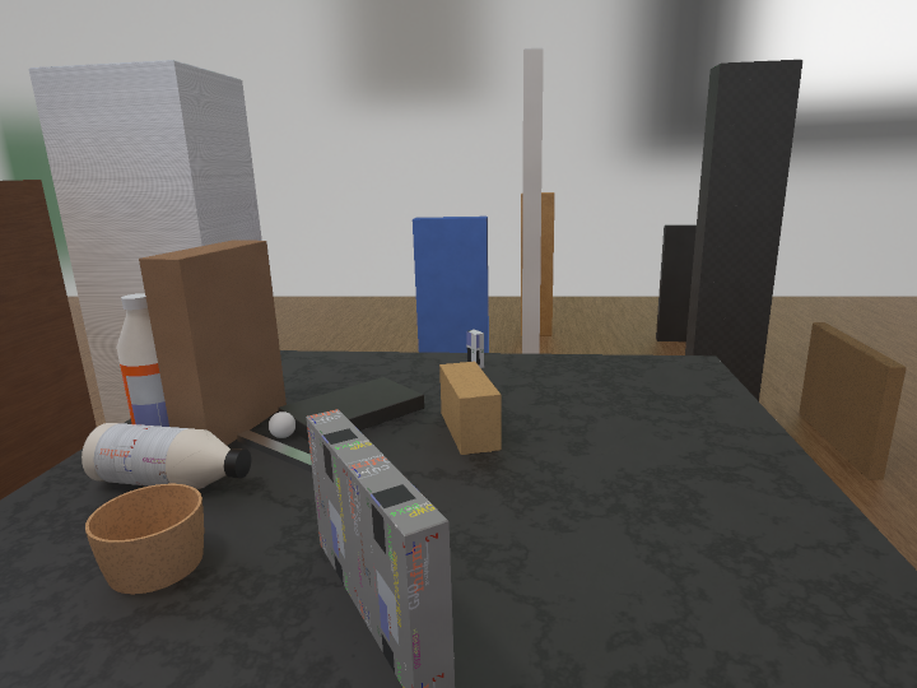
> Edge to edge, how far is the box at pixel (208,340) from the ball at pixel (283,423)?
~38 millimetres
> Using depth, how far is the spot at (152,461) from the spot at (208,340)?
~150 millimetres
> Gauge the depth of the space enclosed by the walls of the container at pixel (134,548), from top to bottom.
~49 millimetres
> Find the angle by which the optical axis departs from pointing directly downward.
~73°
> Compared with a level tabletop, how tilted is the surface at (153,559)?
~84°
